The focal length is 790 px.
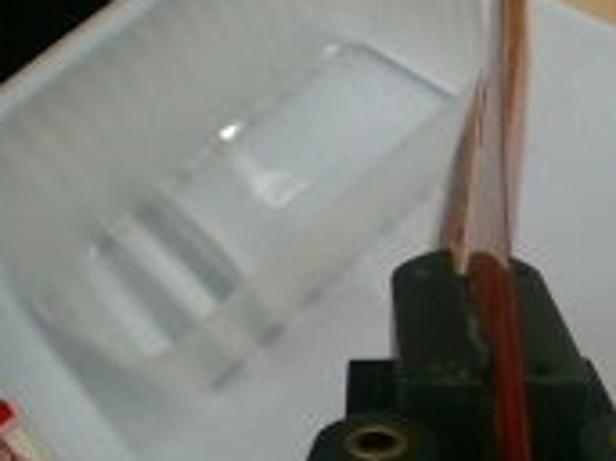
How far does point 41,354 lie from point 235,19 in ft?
0.675

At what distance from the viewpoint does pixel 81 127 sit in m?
0.412

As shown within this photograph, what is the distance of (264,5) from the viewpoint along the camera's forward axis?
1.450 ft

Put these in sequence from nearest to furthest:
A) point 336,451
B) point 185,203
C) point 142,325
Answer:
point 336,451, point 142,325, point 185,203

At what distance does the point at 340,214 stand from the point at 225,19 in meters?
0.144

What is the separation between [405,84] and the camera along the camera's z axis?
0.446 meters

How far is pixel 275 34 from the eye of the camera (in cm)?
45.6

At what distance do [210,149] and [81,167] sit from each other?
0.249ft

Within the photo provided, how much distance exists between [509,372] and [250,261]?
337 millimetres

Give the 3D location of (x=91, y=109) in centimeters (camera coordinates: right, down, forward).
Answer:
(-10.7, -6.0, 41.1)

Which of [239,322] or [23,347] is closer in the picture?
[239,322]

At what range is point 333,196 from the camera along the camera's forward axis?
0.418 meters

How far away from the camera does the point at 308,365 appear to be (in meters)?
0.363

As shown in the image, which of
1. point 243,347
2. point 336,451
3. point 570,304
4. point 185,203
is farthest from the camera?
point 185,203

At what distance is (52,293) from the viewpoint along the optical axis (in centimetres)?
44.1

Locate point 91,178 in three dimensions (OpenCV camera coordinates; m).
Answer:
(-0.112, -0.027, 0.428)

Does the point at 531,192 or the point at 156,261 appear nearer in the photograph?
the point at 531,192

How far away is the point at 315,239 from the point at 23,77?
31.4 centimetres

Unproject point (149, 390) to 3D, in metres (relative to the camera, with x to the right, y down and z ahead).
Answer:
(-0.076, 0.078, 0.387)

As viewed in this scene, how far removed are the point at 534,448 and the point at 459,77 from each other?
0.370 m

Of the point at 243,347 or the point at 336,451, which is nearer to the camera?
the point at 336,451

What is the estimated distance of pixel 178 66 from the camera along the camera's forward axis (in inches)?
16.92

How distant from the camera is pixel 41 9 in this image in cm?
138.7
